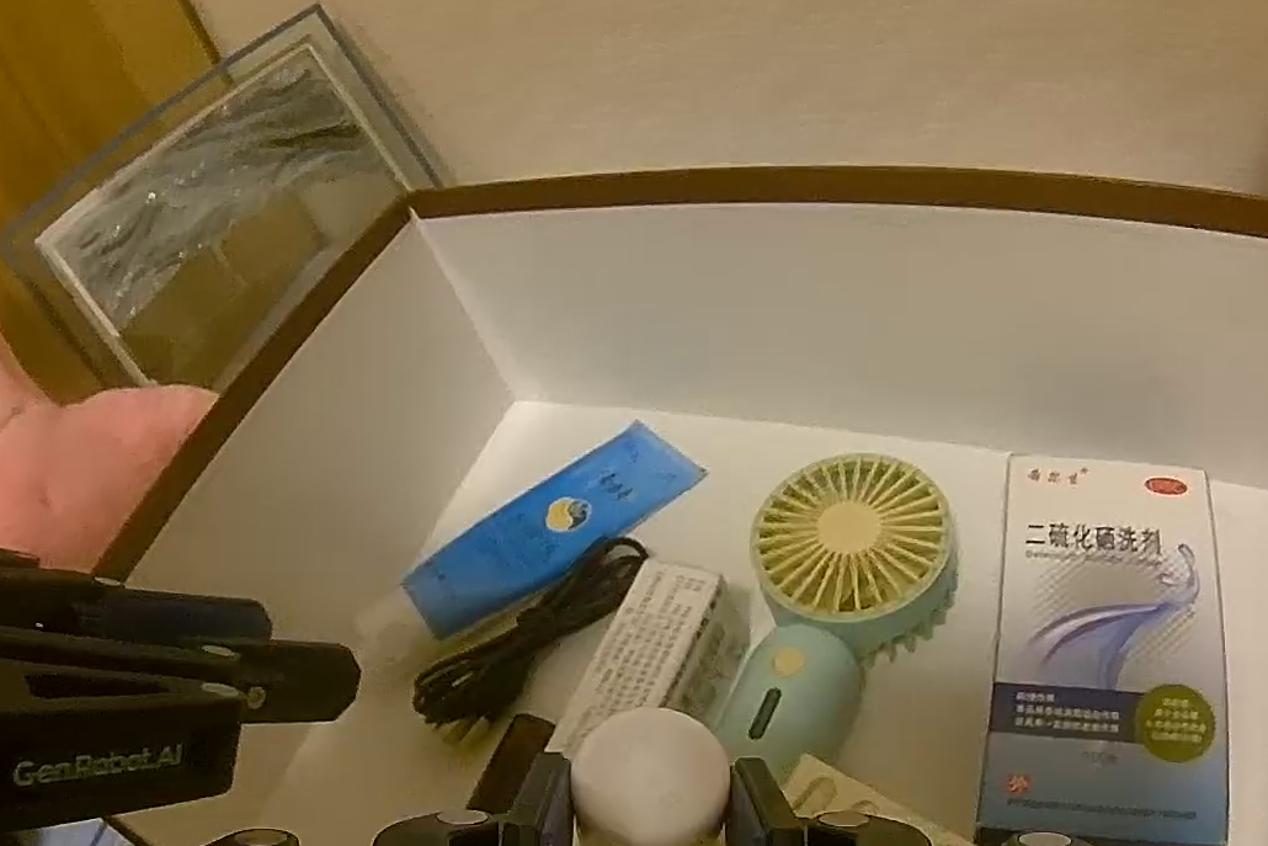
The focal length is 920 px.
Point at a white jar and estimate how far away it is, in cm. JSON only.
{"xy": [648, 776], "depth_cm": 13.4}
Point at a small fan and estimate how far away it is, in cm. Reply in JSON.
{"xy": [852, 537], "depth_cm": 27.1}
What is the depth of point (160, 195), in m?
0.404
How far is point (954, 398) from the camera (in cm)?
30.0
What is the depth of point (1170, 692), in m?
0.204
